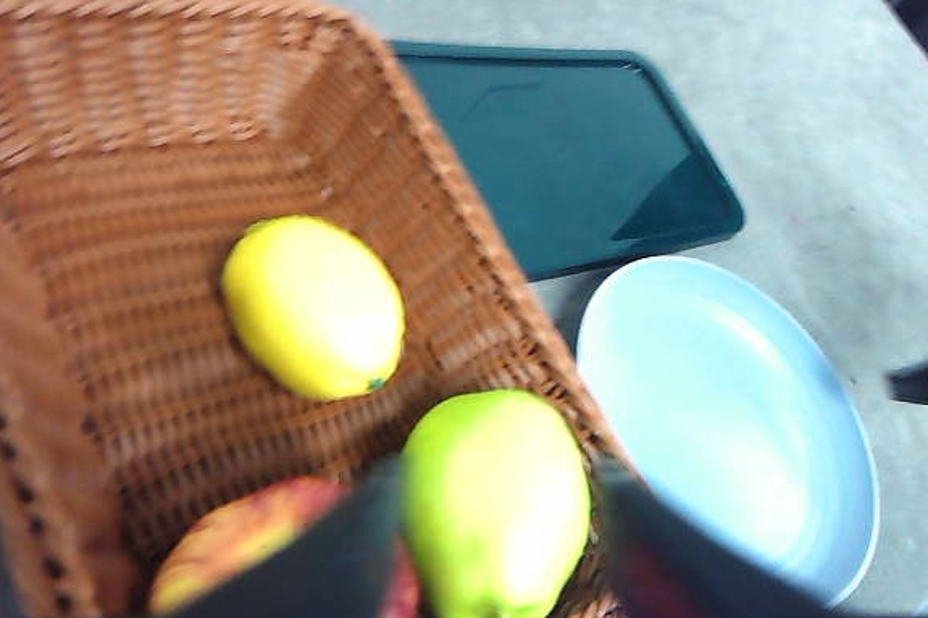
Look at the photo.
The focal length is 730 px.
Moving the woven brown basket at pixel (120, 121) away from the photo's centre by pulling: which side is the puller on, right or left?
Left.
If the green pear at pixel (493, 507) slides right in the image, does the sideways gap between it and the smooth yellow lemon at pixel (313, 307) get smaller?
No.
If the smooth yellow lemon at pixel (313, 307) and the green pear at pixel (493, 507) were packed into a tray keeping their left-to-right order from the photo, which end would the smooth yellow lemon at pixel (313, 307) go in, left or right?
Left.
